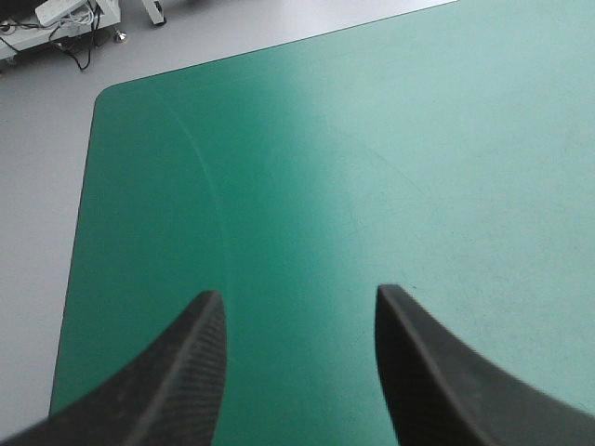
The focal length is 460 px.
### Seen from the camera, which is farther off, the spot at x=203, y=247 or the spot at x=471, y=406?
The spot at x=203, y=247

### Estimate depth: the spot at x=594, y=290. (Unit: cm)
44 cm

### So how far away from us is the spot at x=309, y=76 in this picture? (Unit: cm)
65 cm

